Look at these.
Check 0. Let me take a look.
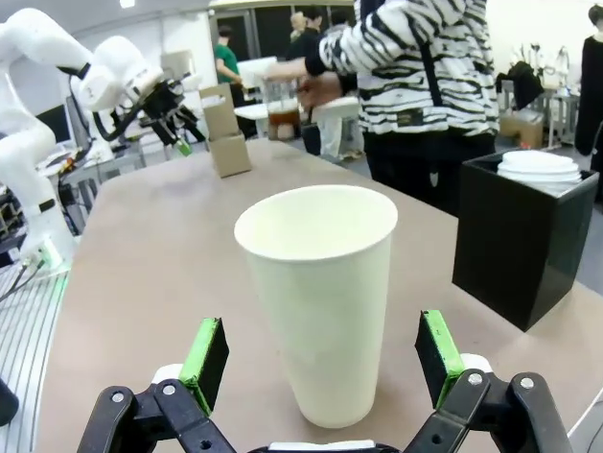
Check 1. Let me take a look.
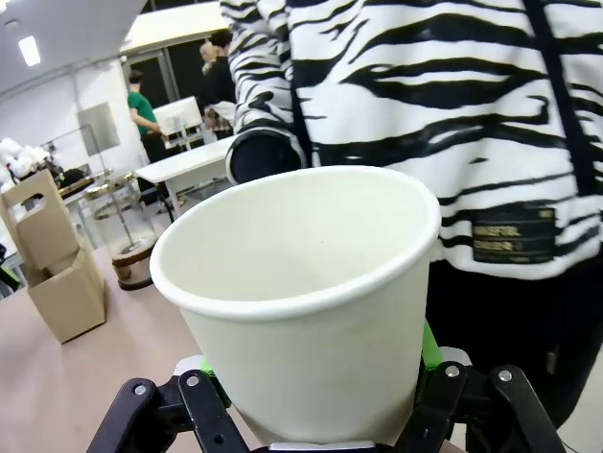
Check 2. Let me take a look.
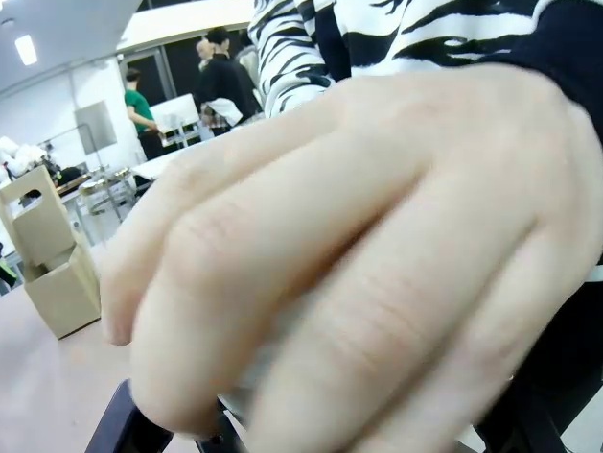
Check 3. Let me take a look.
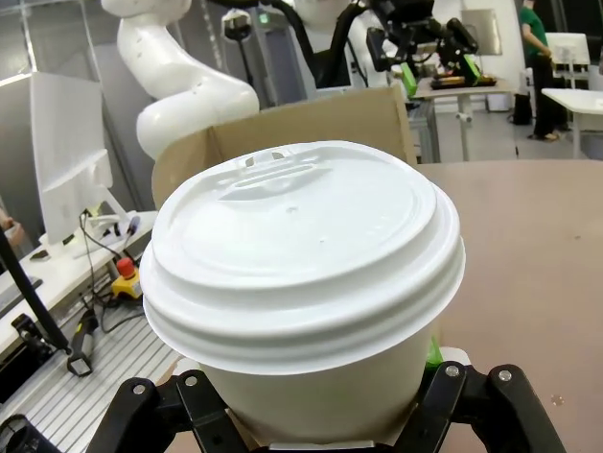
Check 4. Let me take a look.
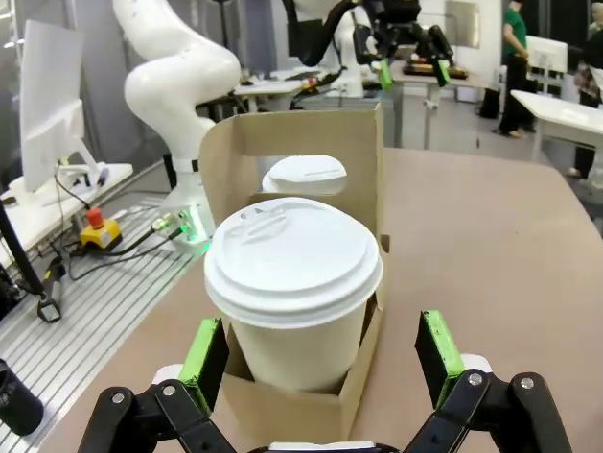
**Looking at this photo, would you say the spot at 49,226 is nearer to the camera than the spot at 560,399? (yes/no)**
No.

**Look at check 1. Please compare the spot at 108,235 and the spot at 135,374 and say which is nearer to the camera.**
spot at 135,374

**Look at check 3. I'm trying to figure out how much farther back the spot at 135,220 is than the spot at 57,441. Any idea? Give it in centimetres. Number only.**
50

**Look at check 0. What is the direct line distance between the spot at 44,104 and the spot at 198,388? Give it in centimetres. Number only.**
656

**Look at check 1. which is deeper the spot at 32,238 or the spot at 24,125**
spot at 24,125

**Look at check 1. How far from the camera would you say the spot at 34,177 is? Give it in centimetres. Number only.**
40

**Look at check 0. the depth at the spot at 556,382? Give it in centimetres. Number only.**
22

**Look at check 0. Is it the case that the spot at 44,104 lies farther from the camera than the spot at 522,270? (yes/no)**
Yes.

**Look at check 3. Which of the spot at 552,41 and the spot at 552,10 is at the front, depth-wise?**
spot at 552,41

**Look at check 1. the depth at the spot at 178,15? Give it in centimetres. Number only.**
545

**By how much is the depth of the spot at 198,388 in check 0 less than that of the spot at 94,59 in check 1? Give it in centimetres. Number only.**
485

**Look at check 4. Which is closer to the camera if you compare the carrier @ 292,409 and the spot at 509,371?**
carrier @ 292,409

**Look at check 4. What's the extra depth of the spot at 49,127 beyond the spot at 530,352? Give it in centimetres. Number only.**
35

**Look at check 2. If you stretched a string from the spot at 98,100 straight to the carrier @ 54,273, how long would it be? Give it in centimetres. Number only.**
630

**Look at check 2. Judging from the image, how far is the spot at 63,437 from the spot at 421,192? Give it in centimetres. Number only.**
37

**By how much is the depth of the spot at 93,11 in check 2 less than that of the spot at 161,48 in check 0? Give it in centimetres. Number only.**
265

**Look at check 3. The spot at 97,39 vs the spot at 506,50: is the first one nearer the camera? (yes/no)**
Yes.

